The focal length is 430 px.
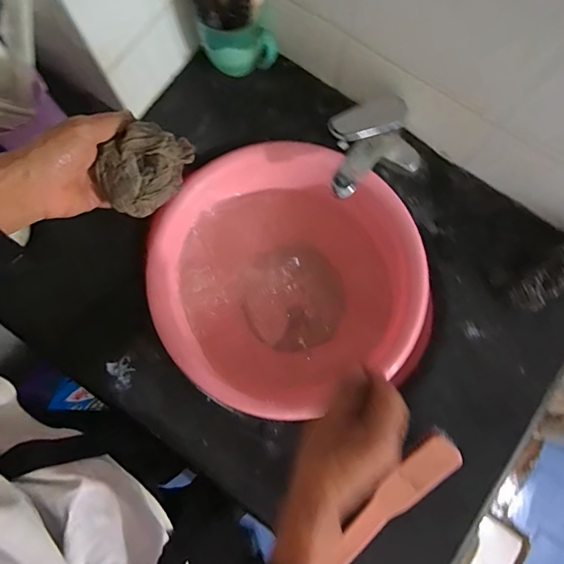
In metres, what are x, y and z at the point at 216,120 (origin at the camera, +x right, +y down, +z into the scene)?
(-0.091, -0.225, 0.600)

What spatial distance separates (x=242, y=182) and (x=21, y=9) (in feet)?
0.982

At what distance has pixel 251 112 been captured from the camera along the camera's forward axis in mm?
597

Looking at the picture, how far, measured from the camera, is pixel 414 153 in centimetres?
56.9

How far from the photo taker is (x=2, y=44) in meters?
0.473

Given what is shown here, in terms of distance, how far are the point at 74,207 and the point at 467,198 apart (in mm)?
481

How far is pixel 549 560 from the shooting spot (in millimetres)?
1339

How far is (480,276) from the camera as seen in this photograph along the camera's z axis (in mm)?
562

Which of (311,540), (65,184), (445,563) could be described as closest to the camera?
(311,540)

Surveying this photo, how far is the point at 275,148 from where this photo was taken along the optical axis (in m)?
0.572

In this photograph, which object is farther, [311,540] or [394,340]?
[394,340]

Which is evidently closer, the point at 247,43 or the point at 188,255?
the point at 247,43

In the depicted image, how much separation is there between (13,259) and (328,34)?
434 millimetres

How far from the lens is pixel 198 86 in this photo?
2.002 feet

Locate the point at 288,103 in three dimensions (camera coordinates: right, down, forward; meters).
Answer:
(0.009, -0.246, 0.595)

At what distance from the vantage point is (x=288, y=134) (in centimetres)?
59.1

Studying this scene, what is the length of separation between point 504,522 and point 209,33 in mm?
1451

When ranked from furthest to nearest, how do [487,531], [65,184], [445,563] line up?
1. [487,531]
2. [445,563]
3. [65,184]

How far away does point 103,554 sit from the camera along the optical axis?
0.324 metres

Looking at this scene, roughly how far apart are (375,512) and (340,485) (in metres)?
0.135

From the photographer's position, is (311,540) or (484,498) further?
(484,498)

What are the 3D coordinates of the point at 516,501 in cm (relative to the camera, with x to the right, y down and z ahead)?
(69.0, 64.6, 127.1)

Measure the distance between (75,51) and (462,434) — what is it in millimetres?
683
